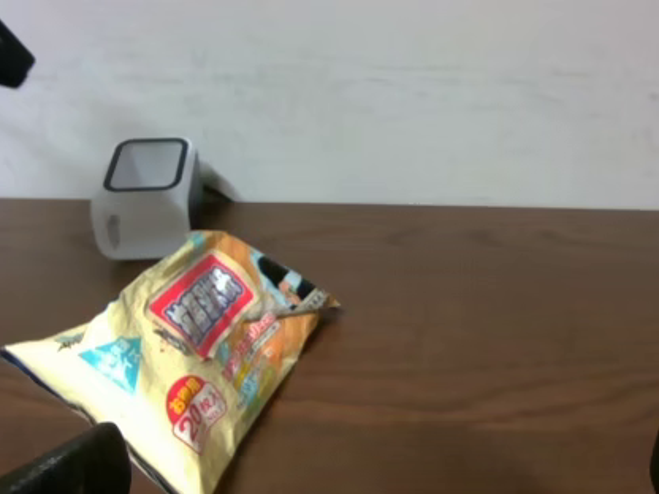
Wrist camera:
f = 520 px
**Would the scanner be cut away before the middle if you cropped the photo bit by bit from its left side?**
yes

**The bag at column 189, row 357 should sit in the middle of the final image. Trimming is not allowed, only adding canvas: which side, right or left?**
left

